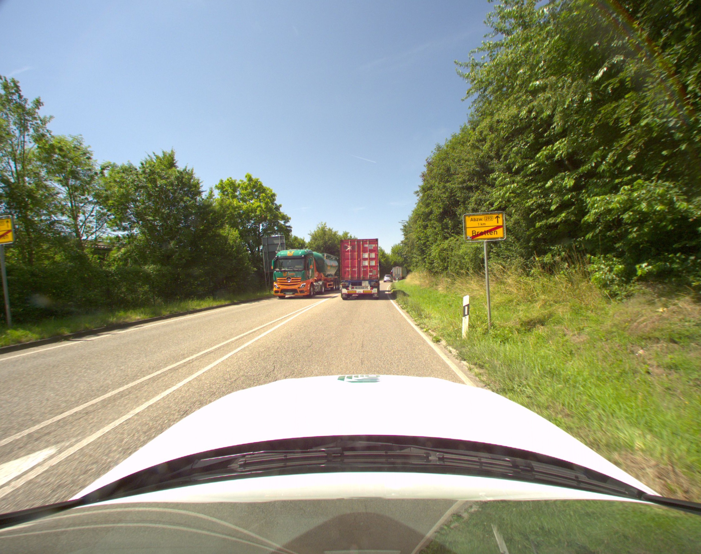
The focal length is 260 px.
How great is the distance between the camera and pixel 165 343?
20.7 feet

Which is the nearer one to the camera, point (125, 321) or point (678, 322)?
point (678, 322)

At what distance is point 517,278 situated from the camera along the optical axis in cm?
971

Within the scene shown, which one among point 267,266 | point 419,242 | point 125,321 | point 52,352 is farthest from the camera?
point 267,266

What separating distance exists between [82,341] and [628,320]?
1218cm

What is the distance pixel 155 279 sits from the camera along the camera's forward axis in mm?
14369

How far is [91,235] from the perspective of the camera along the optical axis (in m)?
14.0

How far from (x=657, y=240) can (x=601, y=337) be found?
317 cm

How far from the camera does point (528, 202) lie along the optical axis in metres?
9.17

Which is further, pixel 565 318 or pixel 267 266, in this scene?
pixel 267 266

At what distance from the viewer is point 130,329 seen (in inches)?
330

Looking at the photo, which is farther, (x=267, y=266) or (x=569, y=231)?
(x=267, y=266)

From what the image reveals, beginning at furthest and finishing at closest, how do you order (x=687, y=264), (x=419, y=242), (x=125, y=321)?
1. (x=419, y=242)
2. (x=125, y=321)
3. (x=687, y=264)

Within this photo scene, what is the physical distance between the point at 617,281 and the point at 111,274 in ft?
59.9

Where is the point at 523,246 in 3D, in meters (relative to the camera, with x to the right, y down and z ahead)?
(6.27, -1.08, 9.79)

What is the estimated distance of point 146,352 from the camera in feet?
17.9

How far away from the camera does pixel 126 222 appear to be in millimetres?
14682

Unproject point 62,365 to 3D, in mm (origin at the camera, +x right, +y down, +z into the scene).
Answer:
(-5391, 1628, 4825)

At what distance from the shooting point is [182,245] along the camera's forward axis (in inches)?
687

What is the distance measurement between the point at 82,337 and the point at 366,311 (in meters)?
8.80

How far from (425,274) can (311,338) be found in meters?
19.0

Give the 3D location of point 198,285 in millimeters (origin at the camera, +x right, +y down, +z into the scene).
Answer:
(-11078, 704, 18479)

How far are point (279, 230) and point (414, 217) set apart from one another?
14512 mm
